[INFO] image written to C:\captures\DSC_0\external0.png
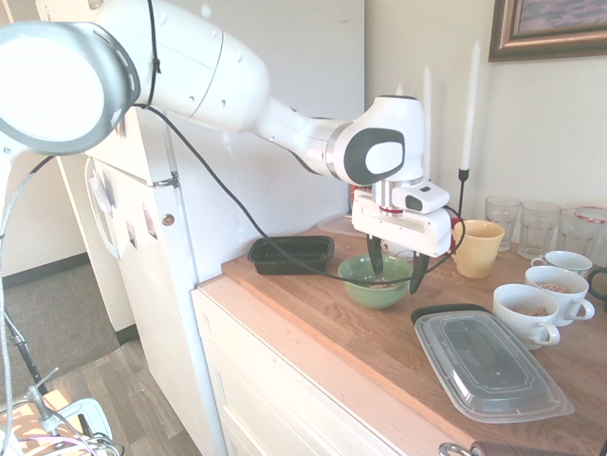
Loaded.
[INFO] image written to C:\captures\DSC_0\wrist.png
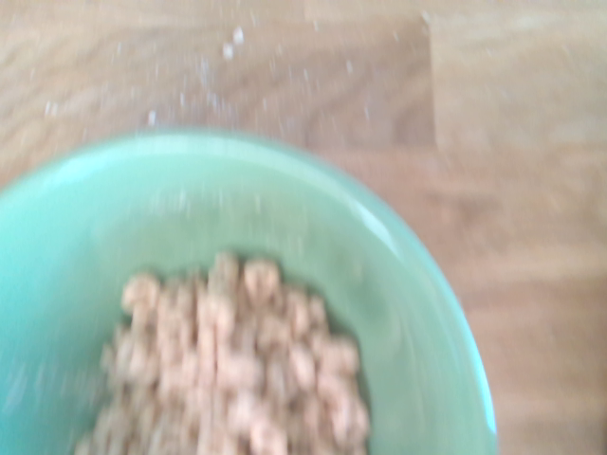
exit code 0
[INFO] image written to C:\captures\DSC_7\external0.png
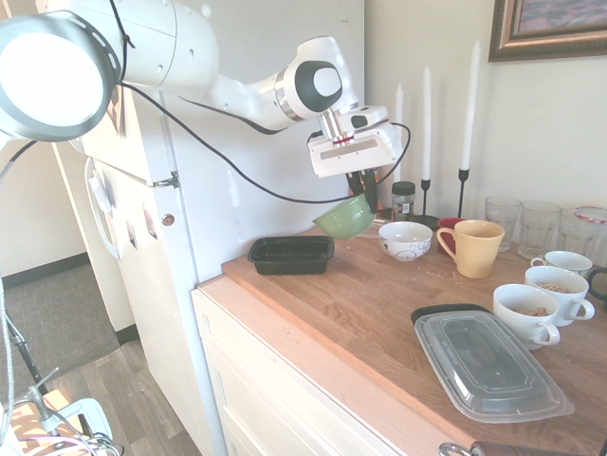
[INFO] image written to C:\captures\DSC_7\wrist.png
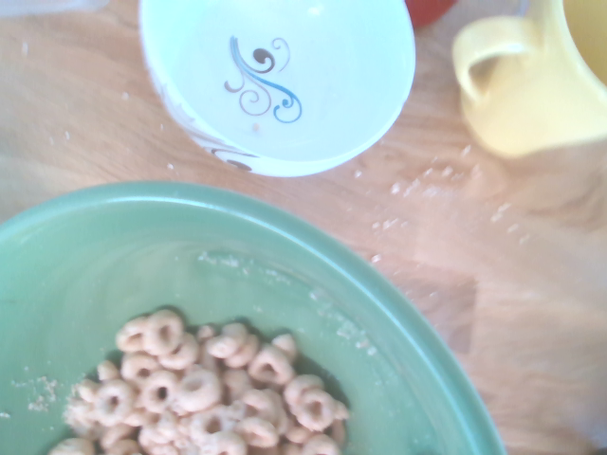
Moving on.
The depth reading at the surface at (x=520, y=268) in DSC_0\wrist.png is 22.7 centimetres.
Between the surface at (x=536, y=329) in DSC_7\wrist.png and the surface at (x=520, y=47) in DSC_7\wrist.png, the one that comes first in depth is the surface at (x=520, y=47) in DSC_7\wrist.png.
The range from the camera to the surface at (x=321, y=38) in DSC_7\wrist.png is 34.7 centimetres.
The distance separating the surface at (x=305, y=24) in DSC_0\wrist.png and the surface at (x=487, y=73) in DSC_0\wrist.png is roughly 7.6 centimetres.
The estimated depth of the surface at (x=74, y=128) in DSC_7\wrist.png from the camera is 31.6 centimetres.
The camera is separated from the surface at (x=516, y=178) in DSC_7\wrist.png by 39.4 centimetres.
